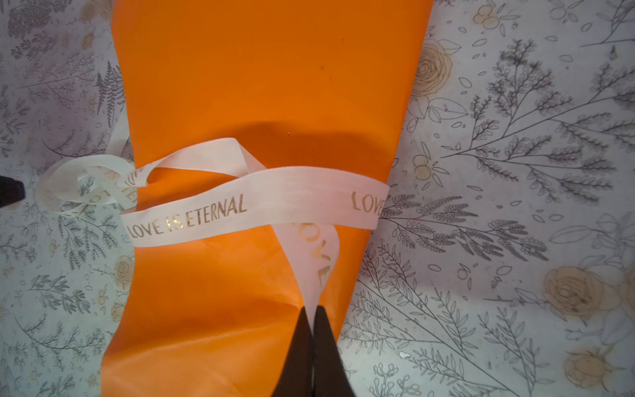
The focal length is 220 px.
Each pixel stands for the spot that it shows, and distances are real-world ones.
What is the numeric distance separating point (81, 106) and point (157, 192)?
214 millimetres

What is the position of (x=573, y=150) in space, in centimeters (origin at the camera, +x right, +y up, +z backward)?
(15.9, 2.5, -13.6)

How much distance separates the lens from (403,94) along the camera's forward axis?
14.1cm

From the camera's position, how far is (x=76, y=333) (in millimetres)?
238

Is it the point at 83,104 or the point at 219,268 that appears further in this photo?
the point at 83,104

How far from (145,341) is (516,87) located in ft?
0.936

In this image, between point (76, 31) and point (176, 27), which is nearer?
point (176, 27)

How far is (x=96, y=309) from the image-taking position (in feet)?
0.764

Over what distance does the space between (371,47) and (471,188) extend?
11.0cm

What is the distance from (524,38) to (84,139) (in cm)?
42.8

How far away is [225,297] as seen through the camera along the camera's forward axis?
155 mm

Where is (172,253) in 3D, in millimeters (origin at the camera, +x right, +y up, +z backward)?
(-102, -41, -161)

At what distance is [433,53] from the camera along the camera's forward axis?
0.164 meters

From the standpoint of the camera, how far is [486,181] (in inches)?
5.77

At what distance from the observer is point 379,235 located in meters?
0.162

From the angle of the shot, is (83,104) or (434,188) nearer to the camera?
(434,188)

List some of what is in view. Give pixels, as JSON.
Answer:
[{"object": "ribbon", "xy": [240, 202]}]

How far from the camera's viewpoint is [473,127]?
15.2 cm
